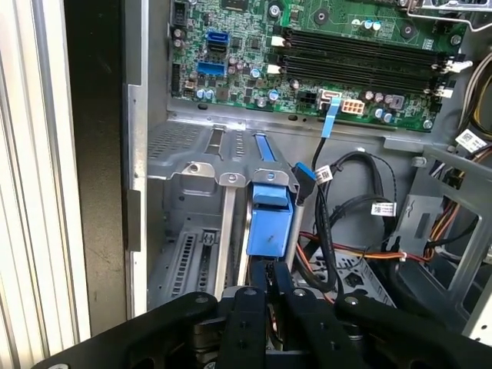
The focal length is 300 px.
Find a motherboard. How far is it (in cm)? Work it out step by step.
Pixel: (274, 55)
Edges: (172, 44), (448, 68)
Apparent span = sqrt((448 - 172)**2 + (68 - 44)**2) = 277 px
Physical span ~ 23.4 cm
Distance from the camera = focal length * physical span / apparent span = 300 * 23.4 / 277 = 25.3 cm
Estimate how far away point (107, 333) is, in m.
0.087
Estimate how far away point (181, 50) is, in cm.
25.6
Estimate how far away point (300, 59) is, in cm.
25.6
